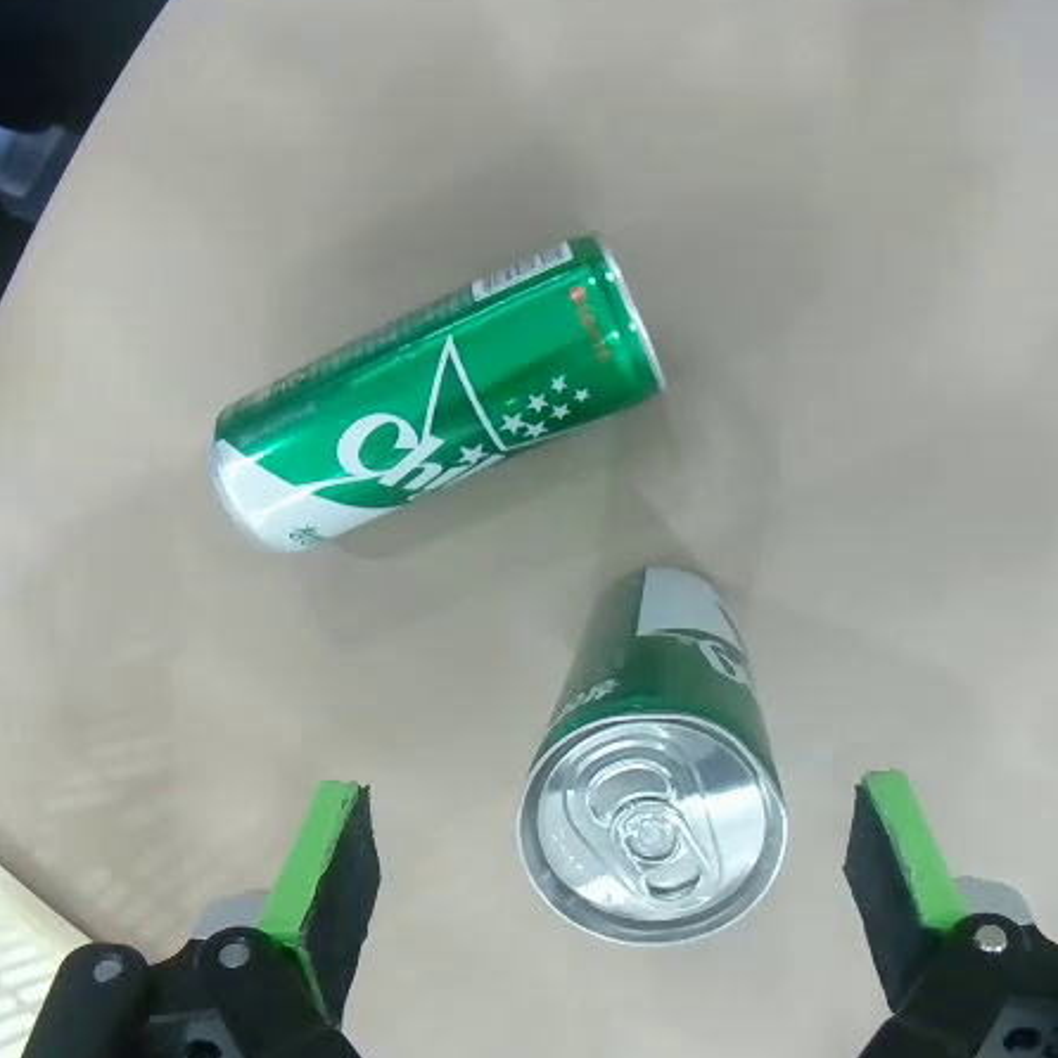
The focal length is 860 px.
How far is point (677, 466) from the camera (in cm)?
27.3
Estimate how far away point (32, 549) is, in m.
0.305
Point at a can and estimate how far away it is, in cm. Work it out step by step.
Location: (532, 352)
Edges: (393, 324), (462, 478)
Size in the image = sqrt((462 - 393)^2 + (478 - 324)^2) = 169 px
Actual size ≈ 4.9 cm
Distance from the camera = focal length * actual size / size in the image = 860 * 4.9 / 169 = 24.9 cm
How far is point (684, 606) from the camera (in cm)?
23.2
